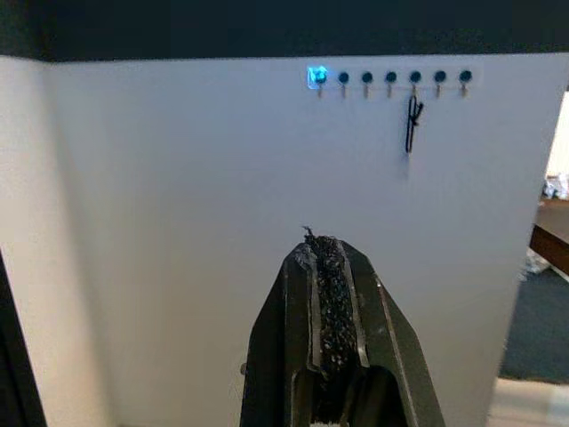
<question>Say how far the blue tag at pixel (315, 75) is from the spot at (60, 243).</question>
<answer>It comes to 60.1 cm.</answer>
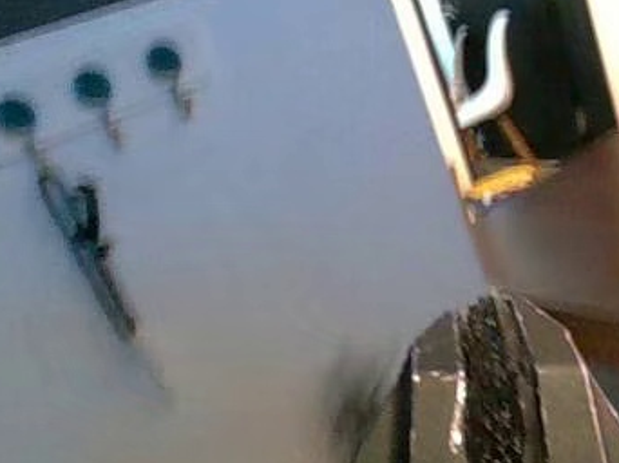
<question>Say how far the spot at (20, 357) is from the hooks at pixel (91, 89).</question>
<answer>It comes to 13.2 cm.</answer>
